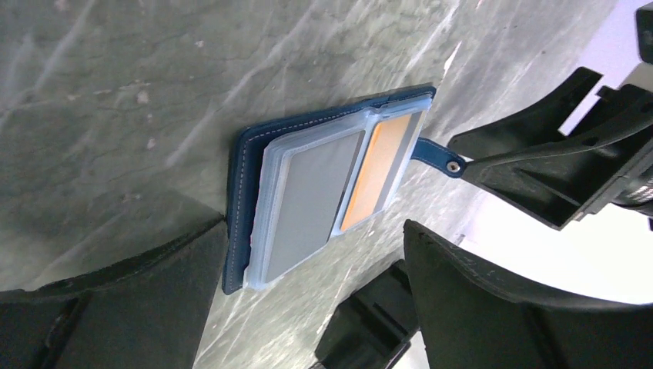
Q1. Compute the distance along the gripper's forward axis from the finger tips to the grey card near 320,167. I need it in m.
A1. 0.028

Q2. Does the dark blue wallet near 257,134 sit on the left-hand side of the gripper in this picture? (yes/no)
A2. Yes.

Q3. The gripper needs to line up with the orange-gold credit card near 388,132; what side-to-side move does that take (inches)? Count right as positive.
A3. 1.7

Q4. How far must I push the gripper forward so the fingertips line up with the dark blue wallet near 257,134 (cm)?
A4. 1.7

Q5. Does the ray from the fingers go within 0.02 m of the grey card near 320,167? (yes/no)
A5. Yes.

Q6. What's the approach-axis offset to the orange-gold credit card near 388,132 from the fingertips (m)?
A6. 0.069

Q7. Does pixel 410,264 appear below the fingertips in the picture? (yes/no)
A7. Yes.

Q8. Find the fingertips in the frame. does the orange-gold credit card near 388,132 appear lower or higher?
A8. Higher.

